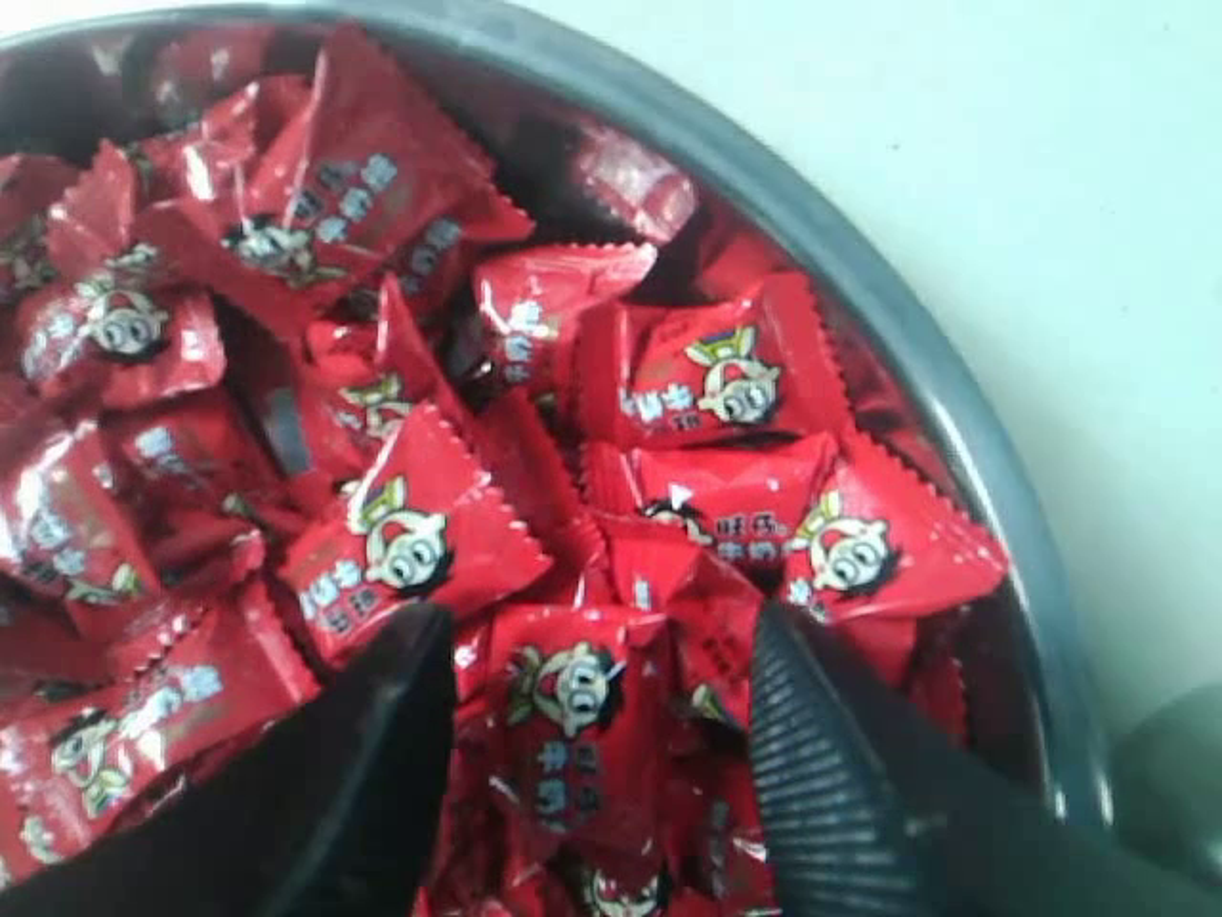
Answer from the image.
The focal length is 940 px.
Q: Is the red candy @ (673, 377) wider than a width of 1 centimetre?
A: yep
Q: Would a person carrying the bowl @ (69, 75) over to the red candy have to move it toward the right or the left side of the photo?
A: right
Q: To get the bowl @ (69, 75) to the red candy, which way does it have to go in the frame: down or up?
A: down
